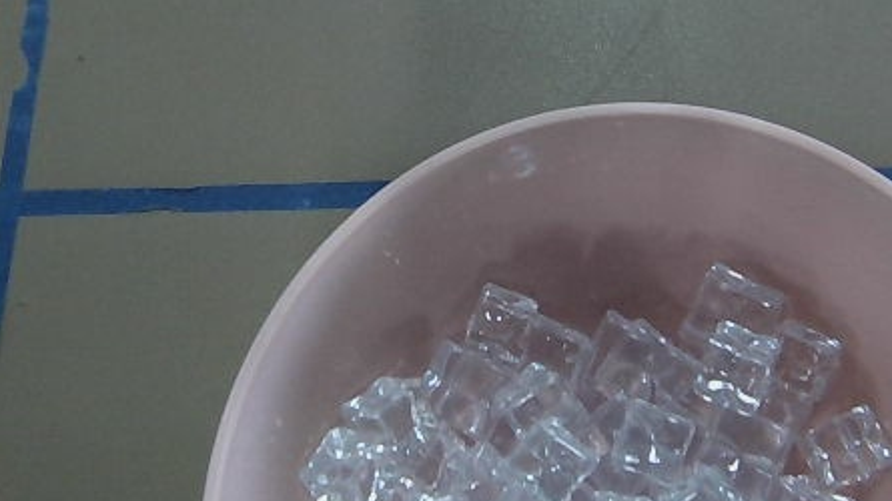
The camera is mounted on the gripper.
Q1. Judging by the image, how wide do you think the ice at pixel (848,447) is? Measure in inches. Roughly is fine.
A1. 1 inch wide.

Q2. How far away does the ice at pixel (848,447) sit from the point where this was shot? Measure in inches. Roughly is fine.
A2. Depth: 11 inches.

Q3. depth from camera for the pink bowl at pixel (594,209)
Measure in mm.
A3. Approximately 270 millimeters.

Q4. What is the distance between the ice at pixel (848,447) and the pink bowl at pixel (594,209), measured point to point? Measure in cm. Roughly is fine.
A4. Somewhere around 10 centimeters.

